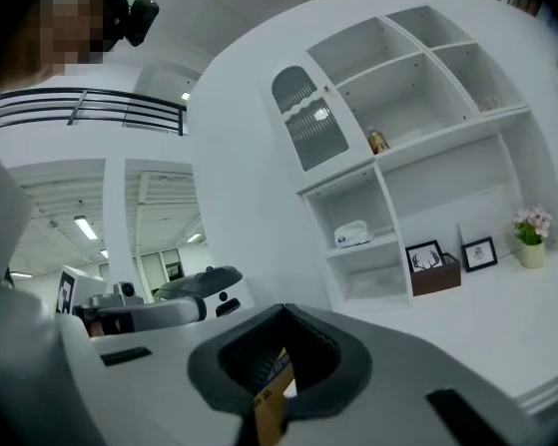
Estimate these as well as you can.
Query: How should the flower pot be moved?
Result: Hold the pot and keep it upright.
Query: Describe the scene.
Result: A white shelving unit with open compartments and a ribbed-glass door stands against a white wall, holding a few small items, framed pictures and a pot of pink flowers. A dark gripper is in the foreground with something yellowish-brown between its jaws. To the left are a railing and a bright area with ceiling lights.
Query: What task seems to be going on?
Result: A gripper seems to be holding or moving a yellowish-brown item near a white shelving unit.
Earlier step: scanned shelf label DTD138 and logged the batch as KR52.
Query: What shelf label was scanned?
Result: DTD138
Query: which is nearer, the spot at <166, 195> or the point at <351, 234>
Use a full sentence.
Result: Looking at the spot at <166, 195> and the point at <351, 234>, what sits nearer the lens is the point at <351, 234>.
Query: Say the depth of the spot at <166, 143>. Roughly is fine. Use a full sentence.
Result: Looking through the camera, the spot at <166, 143> is about 1.5 m away.
